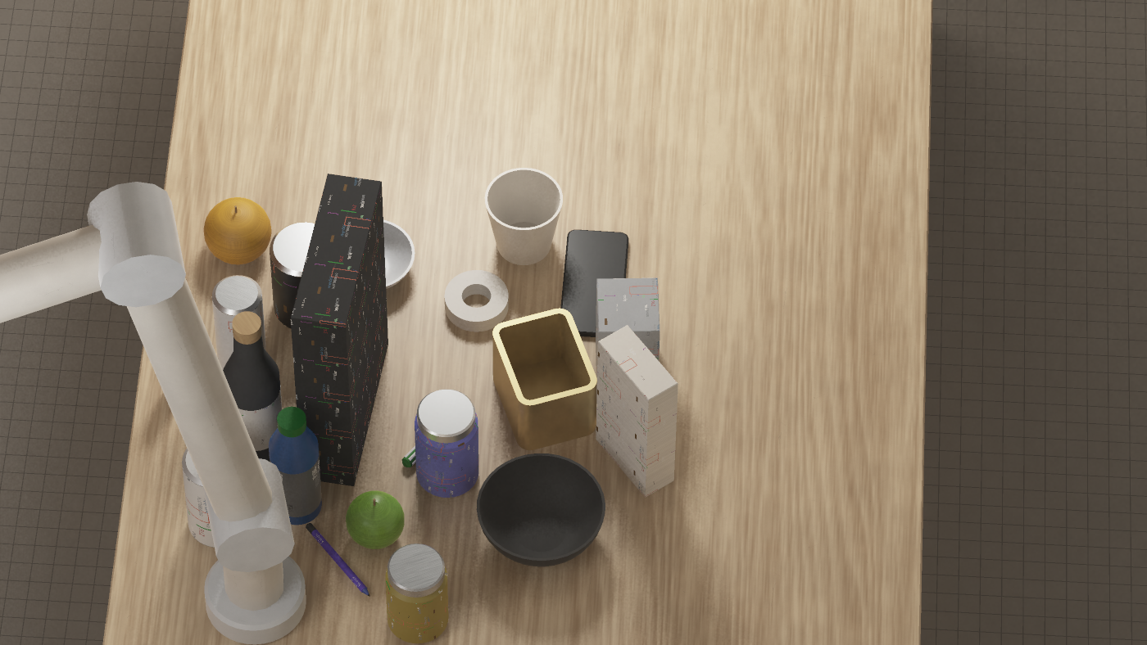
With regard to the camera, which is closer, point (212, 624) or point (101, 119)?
point (212, 624)

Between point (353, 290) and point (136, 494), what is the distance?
38.2cm

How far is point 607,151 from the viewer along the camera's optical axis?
17.950 feet

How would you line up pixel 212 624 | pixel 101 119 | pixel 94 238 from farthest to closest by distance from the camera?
1. pixel 101 119
2. pixel 212 624
3. pixel 94 238

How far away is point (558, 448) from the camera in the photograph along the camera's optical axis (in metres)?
5.24

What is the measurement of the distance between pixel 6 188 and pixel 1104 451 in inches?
56.42

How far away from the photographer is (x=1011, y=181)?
6260mm

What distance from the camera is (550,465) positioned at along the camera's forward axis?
5.18 meters

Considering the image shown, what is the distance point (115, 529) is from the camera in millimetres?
5939

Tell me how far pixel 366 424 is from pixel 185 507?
0.21 metres

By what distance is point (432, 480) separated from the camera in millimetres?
5170

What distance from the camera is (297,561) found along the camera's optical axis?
5149mm

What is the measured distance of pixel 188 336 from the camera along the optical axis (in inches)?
183.81

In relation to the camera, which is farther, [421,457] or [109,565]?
[109,565]

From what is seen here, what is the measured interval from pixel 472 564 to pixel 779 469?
34.9 centimetres

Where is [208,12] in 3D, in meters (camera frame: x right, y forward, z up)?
(-0.417, 5.583, 0.354)

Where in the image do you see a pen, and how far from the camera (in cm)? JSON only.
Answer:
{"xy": [337, 558], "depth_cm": 514.3}

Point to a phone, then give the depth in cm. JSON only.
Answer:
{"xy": [589, 267], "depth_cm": 536.7}

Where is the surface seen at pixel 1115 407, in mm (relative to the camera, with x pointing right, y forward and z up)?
(671, 6056, -105)
